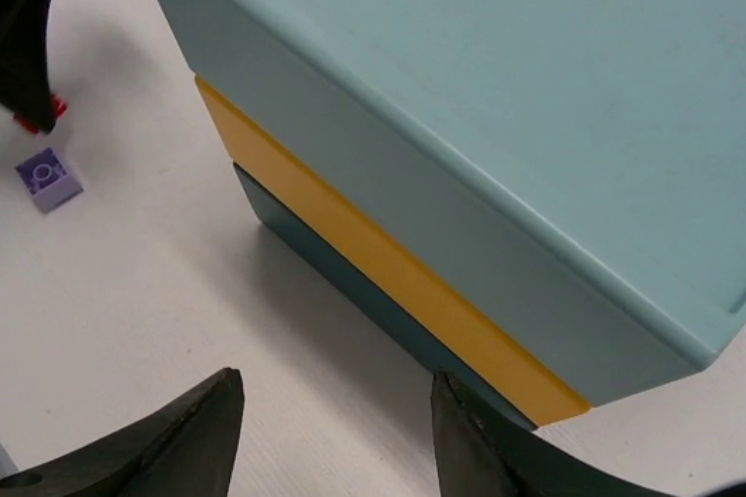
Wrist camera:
**Need the left-right offset of the purple lego wrt the fingertips. (in inches)**
Left 8.6 inches.

**Please tell me the depth of the purple lego as seen from the camera. (in inches)**
Roughly 15.7 inches.

